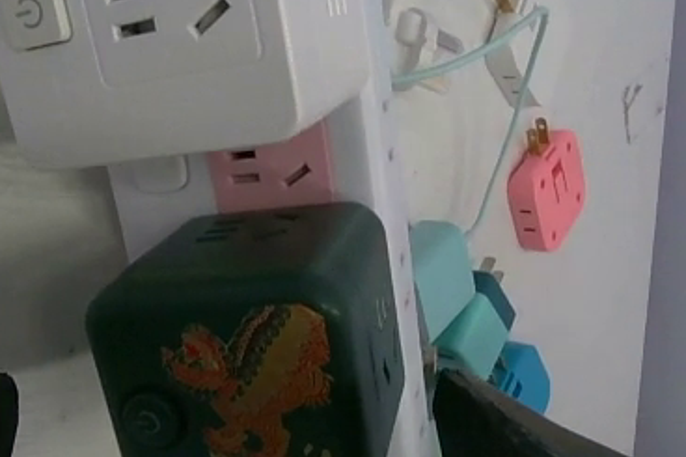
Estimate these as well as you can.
The sideways correction needed to align the end effector with the dark green cube plug is 0.4 centimeters to the right.
